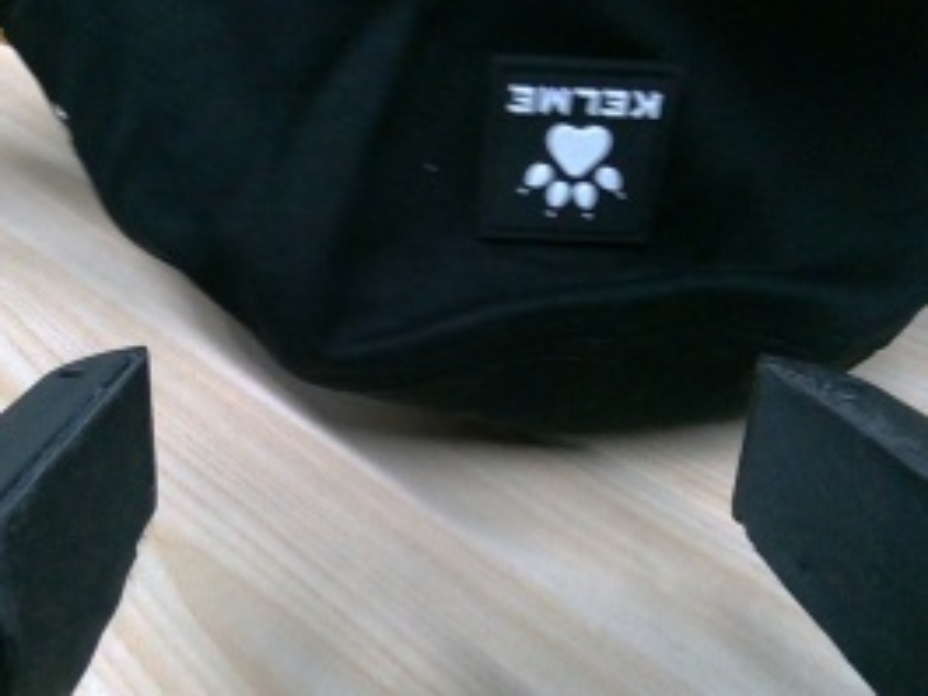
Edge to edge, how wide is the small black tag at pixel (579, 113)? [millimeters] Reply in plain English.
Answer: 30 millimetres wide.
What's the range from the camera to the small black tag at pixel (579, 113)? [millimeters] Reply in plain English.
Answer: Estimated at 128 millimetres.
